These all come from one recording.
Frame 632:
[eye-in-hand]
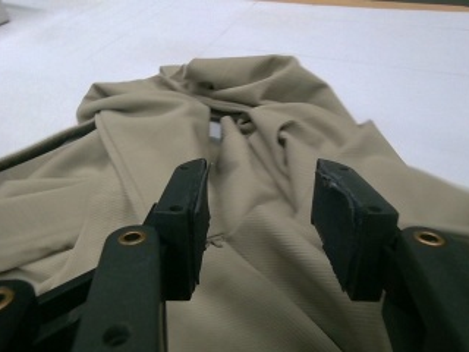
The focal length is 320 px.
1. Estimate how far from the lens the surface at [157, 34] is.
Roughly 38.3cm.
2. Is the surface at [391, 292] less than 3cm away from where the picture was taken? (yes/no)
No.
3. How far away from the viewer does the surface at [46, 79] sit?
Roughly 31.9cm.
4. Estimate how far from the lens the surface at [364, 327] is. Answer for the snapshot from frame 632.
Roughly 11.2cm.
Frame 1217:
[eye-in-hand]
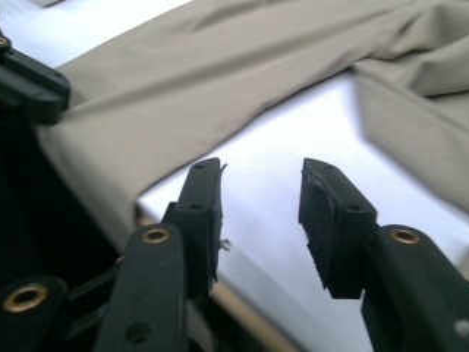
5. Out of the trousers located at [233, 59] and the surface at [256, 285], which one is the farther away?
The trousers located at [233, 59].
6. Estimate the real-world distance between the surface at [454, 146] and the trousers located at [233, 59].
Roughly 14.7cm.
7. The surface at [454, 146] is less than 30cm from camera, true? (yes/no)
Yes.
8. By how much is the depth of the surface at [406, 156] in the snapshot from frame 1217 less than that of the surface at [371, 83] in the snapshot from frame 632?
12.0cm.
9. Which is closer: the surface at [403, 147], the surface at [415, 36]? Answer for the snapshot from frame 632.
The surface at [403, 147].
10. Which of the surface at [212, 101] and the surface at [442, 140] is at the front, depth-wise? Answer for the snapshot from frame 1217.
The surface at [442, 140].
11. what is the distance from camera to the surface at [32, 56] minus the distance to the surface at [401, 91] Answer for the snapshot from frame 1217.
Roughly 6.8cm.
